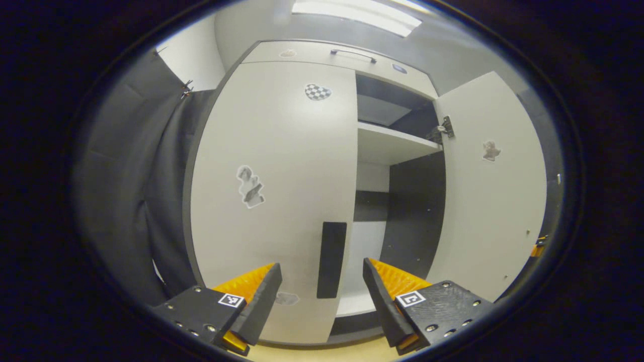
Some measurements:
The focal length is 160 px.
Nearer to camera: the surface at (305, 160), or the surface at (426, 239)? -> surface at (305, 160)
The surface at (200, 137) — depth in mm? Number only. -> 195
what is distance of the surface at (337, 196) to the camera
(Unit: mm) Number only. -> 225
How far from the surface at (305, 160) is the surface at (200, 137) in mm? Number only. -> 181
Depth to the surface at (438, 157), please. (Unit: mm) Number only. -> 318
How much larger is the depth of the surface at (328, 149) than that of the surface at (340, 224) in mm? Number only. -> 49
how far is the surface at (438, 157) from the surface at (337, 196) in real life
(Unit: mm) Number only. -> 301
